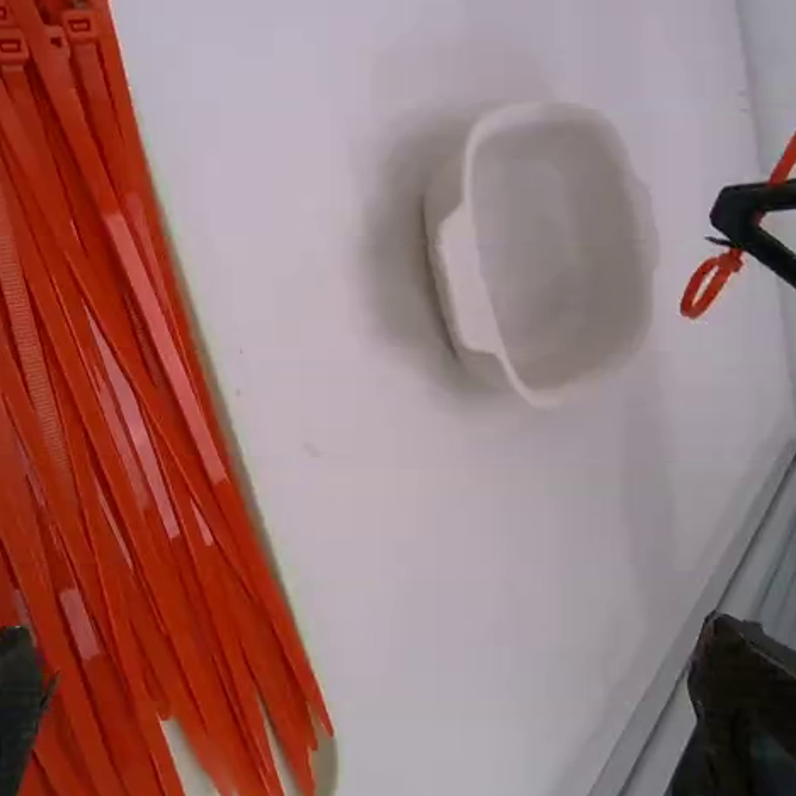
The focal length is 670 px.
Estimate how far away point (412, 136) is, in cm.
32.0
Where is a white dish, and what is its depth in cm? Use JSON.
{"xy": [543, 245], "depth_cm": 40.2}
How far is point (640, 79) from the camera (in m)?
0.539
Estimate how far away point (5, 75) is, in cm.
17.5
